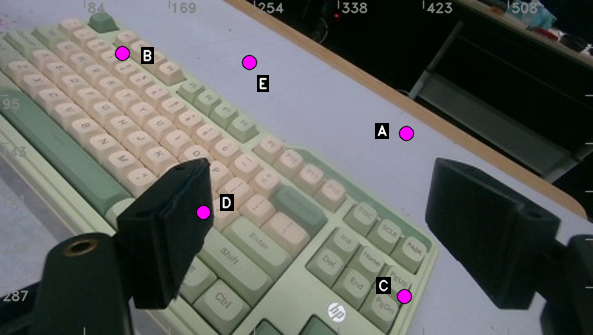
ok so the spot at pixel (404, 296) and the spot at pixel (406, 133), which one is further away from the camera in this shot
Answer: The spot at pixel (406, 133).
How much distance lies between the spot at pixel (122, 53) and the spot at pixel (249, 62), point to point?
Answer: About 6.2 inches.
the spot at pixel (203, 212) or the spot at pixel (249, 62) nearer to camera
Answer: The spot at pixel (203, 212).
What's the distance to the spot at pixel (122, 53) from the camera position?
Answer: About 10.4 inches.
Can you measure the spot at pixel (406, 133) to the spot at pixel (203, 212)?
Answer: About 13.2 inches.
